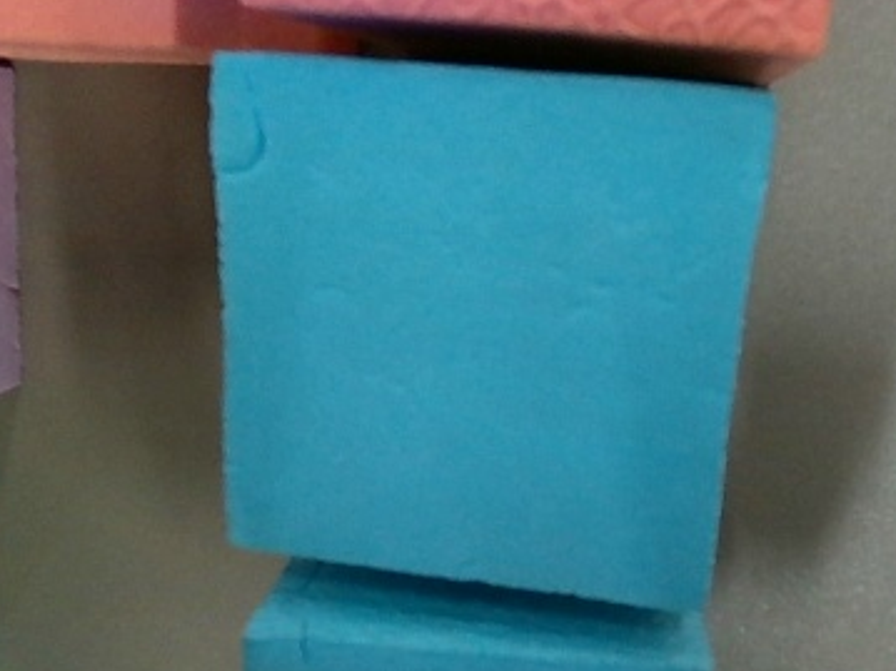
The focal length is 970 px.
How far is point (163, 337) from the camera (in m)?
0.18
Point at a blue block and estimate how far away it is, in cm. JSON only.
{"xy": [487, 268], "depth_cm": 10.4}
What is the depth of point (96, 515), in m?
0.19
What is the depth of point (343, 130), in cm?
10.2
